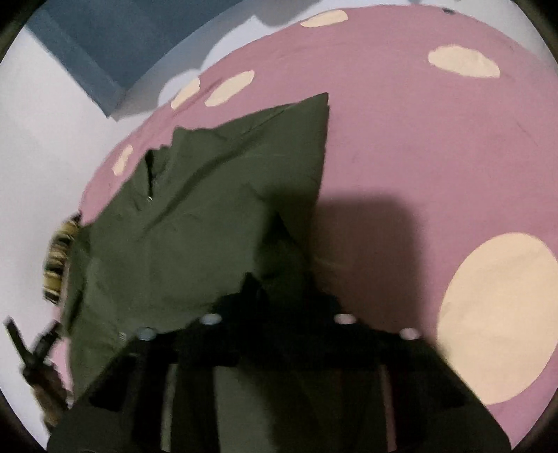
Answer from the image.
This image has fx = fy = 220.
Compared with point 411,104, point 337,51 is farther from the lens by 0.085 m.
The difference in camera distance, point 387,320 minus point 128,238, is -0.156 m.
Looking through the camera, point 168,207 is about 0.218 m away.
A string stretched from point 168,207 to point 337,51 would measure 0.307 m.
